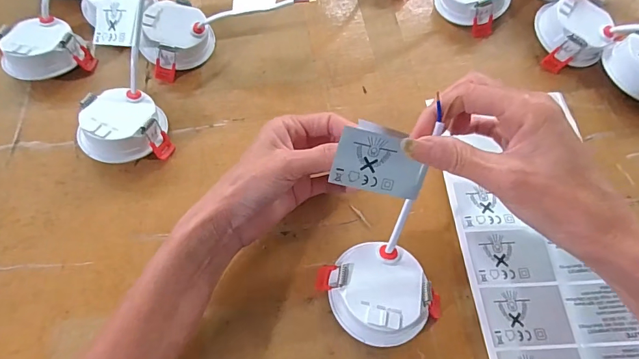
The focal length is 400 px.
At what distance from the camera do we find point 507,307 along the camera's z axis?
0.306m

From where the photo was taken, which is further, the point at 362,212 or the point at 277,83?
the point at 277,83

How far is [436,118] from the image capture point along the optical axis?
249 millimetres

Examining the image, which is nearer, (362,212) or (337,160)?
(337,160)

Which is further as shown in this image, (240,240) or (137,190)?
(137,190)

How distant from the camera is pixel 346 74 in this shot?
38.9 cm

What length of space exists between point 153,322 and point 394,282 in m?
0.158

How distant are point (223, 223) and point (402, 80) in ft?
0.742

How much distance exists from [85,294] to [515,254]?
0.328 m

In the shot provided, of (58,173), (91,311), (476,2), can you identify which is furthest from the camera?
(476,2)

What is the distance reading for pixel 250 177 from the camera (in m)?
0.263

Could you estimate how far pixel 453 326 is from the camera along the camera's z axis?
0.305m

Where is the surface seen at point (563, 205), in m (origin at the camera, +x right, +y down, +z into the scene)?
(0.125, 0.013, 0.216)

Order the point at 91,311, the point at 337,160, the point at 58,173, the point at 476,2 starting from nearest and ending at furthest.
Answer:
the point at 337,160
the point at 91,311
the point at 58,173
the point at 476,2

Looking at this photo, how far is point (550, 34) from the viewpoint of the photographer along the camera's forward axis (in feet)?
1.276

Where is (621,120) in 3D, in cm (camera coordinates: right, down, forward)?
(27.4, -5.4, 38.0)

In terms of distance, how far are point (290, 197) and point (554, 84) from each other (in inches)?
11.01

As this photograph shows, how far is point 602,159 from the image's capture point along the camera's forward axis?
36.3 cm

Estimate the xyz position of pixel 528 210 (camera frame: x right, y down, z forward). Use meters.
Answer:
(0.112, 0.016, 0.225)

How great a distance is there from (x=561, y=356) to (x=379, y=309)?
134 mm

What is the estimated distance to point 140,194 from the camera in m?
0.334

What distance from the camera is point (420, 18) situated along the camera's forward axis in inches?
16.60

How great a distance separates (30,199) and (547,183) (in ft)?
1.231
